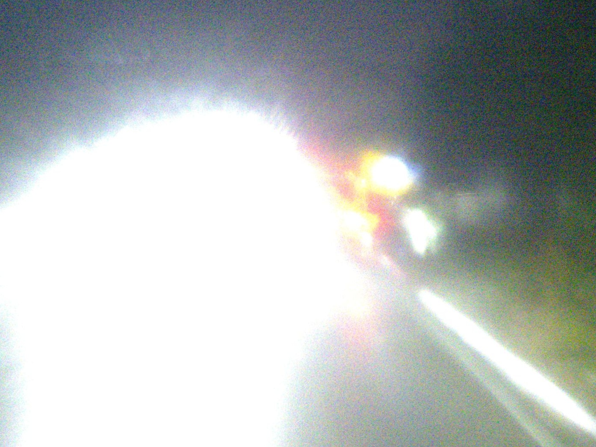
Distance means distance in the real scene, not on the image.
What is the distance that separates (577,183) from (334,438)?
20.9m

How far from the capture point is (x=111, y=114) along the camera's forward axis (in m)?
77.6

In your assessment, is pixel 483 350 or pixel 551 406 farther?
pixel 483 350

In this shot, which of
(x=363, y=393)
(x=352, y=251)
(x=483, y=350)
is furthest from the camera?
(x=352, y=251)

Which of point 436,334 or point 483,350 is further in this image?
point 436,334

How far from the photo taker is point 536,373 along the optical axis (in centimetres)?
1180

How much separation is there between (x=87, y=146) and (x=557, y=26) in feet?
170

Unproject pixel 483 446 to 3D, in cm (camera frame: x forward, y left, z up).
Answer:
(837, -105, -125)

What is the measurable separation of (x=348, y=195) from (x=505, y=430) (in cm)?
1764

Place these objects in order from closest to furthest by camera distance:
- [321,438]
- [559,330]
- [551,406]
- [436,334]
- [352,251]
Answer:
[321,438] < [551,406] < [559,330] < [436,334] < [352,251]

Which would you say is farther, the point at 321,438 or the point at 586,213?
the point at 586,213

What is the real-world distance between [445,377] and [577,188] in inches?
703

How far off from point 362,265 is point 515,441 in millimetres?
17610

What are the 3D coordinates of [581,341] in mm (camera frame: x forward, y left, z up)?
(11624, -2229, -923)

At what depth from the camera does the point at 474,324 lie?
635 inches

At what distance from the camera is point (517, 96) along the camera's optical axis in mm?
29715

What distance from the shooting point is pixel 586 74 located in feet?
91.3

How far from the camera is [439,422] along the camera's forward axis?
30.3 ft

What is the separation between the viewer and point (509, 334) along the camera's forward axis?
1317cm

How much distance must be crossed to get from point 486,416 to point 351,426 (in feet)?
4.04

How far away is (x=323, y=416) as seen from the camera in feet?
31.3

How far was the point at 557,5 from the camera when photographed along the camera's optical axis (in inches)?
1114

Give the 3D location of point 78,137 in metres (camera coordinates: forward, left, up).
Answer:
(77.63, 11.43, 4.47)
